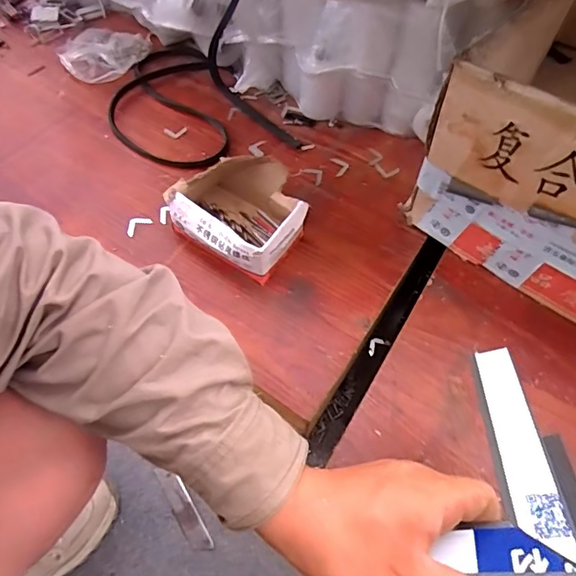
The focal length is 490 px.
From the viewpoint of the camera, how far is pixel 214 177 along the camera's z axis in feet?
2.178

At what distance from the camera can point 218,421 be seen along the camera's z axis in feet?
0.960

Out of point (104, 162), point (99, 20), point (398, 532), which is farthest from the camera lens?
point (99, 20)

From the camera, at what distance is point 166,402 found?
11.34 inches

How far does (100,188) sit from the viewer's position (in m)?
0.716

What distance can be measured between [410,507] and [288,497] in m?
0.067

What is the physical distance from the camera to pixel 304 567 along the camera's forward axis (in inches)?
11.08

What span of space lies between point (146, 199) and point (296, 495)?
0.525 metres

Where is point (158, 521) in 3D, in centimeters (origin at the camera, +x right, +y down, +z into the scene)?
(-17.0, 30.2, 65.4)

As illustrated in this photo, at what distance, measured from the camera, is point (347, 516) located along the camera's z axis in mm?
277

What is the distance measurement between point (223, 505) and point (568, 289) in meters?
0.484

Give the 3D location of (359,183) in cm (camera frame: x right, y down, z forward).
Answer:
(10.6, -15.8, 72.3)

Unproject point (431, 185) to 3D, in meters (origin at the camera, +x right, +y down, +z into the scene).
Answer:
(0.178, -0.129, 0.608)

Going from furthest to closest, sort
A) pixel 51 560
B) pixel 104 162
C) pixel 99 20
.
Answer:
pixel 99 20
pixel 104 162
pixel 51 560

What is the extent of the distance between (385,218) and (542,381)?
28.0 centimetres

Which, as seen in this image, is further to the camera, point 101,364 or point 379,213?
point 379,213

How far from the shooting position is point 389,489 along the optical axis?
0.284 meters

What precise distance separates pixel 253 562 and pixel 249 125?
627mm

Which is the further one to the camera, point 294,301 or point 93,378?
point 294,301

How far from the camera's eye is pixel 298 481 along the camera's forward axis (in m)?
0.298

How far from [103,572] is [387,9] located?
0.808m

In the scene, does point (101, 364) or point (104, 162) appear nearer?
point (101, 364)

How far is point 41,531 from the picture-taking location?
1.187ft
